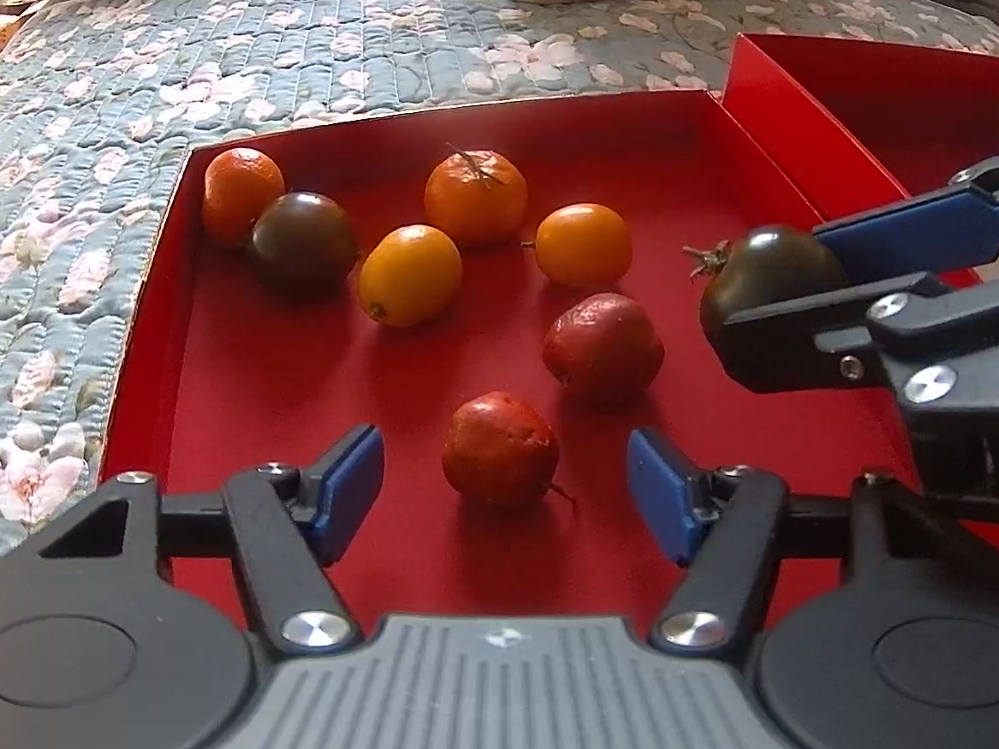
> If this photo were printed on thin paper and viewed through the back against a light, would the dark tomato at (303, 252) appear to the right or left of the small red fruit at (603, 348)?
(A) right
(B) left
(A)
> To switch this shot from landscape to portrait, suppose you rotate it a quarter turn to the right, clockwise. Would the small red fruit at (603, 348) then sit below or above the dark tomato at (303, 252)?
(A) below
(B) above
(A)
